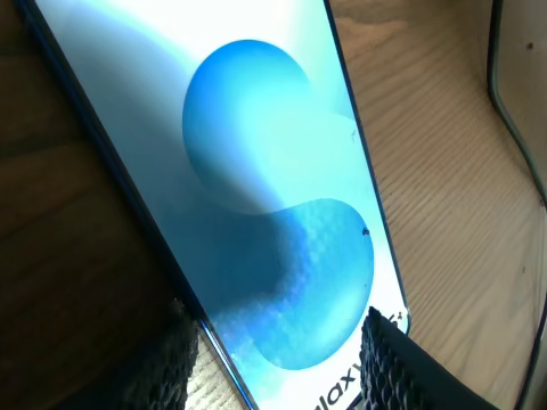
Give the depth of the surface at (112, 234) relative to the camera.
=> roughly 8.3cm
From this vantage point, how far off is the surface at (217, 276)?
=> roughly 9.4cm
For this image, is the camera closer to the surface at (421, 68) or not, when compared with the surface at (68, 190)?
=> no
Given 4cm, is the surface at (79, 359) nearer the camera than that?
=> no
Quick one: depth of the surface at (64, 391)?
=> roughly 8.0cm
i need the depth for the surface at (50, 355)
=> roughly 7.8cm
